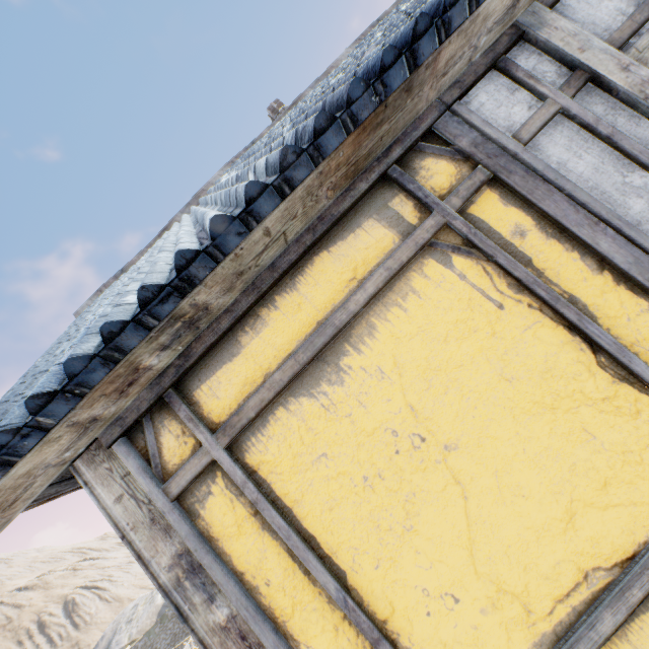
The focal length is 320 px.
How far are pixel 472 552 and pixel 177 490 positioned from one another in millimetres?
1491

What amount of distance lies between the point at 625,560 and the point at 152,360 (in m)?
2.34

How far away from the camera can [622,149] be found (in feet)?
5.72

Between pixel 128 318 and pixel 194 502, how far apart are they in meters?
1.07

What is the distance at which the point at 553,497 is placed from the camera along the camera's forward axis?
1538 millimetres

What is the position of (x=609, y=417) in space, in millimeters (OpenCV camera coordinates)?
(1377, 448, 1565)

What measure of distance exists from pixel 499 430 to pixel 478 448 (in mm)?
139

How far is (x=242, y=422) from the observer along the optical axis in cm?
172

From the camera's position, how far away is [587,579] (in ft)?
4.83

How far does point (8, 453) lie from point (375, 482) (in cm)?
154

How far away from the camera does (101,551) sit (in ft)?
245

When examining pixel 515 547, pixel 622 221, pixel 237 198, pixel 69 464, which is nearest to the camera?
pixel 237 198

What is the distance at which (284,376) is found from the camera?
1.73 m

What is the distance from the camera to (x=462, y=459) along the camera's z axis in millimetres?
1605

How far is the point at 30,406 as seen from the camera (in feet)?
3.92

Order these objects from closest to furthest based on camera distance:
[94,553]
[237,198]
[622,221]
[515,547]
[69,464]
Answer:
1. [237,198]
2. [515,547]
3. [622,221]
4. [69,464]
5. [94,553]

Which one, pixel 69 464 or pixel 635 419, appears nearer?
pixel 635 419

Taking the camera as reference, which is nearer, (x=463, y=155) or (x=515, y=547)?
(x=515, y=547)

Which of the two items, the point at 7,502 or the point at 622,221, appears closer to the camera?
the point at 7,502

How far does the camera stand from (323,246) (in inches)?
73.2

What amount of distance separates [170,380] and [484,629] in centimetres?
194

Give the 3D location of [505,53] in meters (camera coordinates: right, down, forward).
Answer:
(1.06, -1.58, 1.90)

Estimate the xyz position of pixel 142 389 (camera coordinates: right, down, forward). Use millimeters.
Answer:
(-920, 330, 1640)
